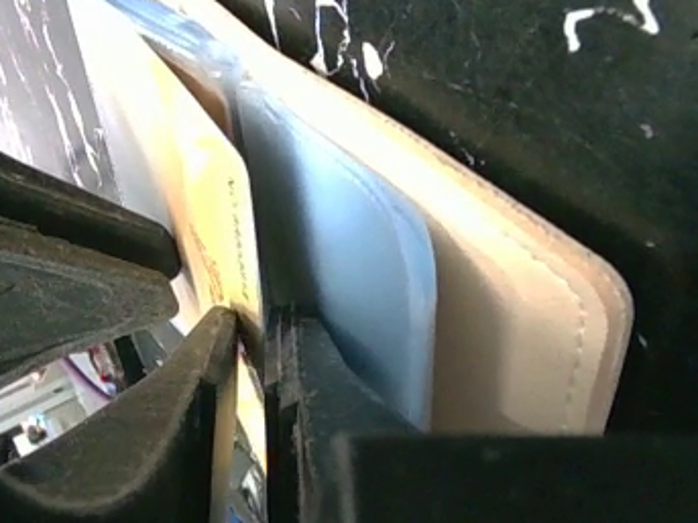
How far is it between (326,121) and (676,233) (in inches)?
2.13

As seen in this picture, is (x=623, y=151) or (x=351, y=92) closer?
(x=623, y=151)

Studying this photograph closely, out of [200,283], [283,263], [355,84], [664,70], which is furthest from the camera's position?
[200,283]

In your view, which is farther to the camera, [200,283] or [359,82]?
[200,283]

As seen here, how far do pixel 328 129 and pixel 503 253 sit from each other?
35mm

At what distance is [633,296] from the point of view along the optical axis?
0.082 meters

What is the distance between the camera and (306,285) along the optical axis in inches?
5.38

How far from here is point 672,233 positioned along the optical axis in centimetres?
7.4

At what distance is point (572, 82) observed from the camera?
7.7 centimetres

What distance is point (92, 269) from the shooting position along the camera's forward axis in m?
0.159

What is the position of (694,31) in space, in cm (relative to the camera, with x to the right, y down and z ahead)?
(2.7, -1.8, 6.4)

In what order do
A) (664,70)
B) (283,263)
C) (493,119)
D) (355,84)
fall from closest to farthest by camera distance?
1. (664,70)
2. (493,119)
3. (355,84)
4. (283,263)

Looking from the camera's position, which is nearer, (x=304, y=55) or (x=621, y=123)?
(x=621, y=123)

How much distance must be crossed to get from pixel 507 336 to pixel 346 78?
41 millimetres

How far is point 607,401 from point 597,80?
0.035m

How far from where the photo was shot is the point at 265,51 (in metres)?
0.122

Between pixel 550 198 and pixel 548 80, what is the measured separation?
0.013 m

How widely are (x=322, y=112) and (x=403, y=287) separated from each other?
2.7 cm

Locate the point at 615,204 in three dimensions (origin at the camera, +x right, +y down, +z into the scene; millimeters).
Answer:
(26, -6, 79)

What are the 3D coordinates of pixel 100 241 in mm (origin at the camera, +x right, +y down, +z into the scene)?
(-53, -4, 169)

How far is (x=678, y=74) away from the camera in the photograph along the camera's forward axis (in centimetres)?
6.7

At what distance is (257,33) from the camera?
5.01 inches

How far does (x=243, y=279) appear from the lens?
0.471ft
